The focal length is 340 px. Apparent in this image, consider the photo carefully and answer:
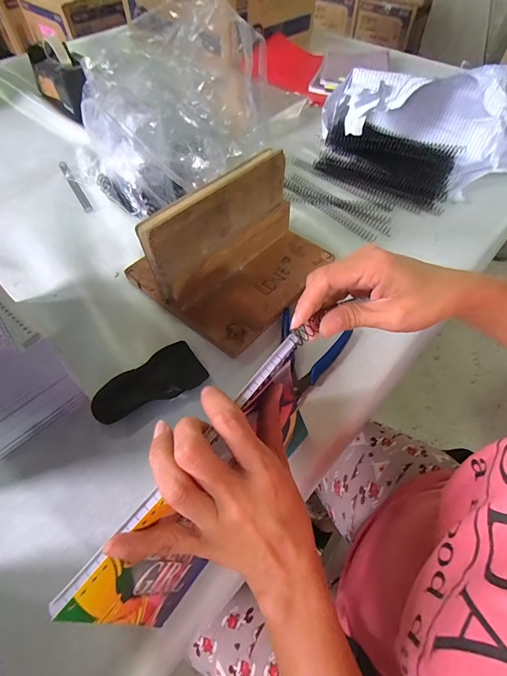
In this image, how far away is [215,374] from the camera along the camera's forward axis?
0.389m

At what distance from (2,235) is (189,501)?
55.1 centimetres

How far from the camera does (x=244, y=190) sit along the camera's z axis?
40.4 centimetres

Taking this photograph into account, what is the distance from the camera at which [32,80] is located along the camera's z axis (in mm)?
777

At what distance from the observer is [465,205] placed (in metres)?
0.543

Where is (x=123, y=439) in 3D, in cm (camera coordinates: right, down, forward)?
(-13.2, 10.4, 35.0)

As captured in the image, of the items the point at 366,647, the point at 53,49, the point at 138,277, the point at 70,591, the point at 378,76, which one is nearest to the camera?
the point at 70,591

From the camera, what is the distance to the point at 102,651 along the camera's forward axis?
25.7 cm

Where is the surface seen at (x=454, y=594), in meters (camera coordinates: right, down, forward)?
(0.128, 0.163, 0.219)

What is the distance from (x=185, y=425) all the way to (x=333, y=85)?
835mm

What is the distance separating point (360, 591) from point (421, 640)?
157 mm

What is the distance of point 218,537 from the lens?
7.75 inches

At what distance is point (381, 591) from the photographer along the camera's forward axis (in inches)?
13.58

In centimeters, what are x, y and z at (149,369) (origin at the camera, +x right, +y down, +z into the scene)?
(-11.4, 3.4, 37.4)

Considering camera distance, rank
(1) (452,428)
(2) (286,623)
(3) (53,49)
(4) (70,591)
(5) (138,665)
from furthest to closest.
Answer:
1. (1) (452,428)
2. (3) (53,49)
3. (5) (138,665)
4. (2) (286,623)
5. (4) (70,591)

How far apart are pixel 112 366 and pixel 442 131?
0.675 meters

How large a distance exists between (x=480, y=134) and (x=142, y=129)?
563mm

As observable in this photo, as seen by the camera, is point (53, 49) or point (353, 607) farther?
point (53, 49)

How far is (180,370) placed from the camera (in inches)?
14.94

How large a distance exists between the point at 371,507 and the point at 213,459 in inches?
13.96

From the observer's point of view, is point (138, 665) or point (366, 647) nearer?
point (138, 665)

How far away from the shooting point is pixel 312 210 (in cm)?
55.5

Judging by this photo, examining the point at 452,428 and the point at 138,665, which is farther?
the point at 452,428
